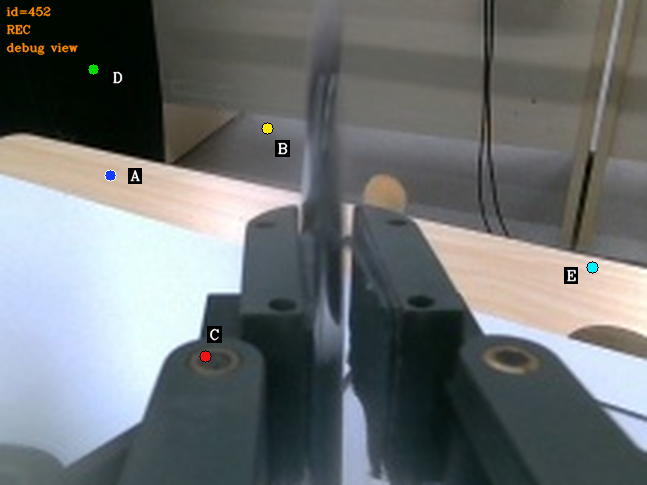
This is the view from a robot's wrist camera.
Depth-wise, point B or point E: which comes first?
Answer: That's point E.
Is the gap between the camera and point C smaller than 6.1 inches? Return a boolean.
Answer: True
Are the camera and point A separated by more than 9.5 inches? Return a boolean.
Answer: True
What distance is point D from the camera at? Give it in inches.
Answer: Roughly 52.1 inches from the viewpoint.
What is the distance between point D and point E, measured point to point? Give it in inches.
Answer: Around 47.3 inches, point to point.
